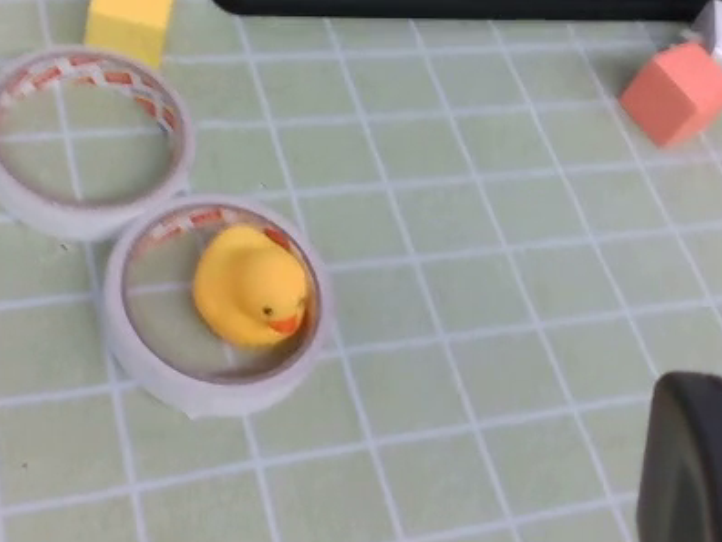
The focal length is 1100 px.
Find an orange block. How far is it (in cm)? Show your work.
Position in the image: (682, 88)
Edge pixels: (642, 127), (713, 61)
Size in the image = √((713 − 642)² + (127 − 61)²) = 97 px
Physical size ≈ 4.8 cm
Distance from the camera = focal length × physical size ÷ size in the image = 1100 × 4.8 ÷ 97 = 54.4 cm
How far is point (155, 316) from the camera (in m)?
0.447
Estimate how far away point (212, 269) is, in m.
0.448
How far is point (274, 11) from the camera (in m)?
0.560
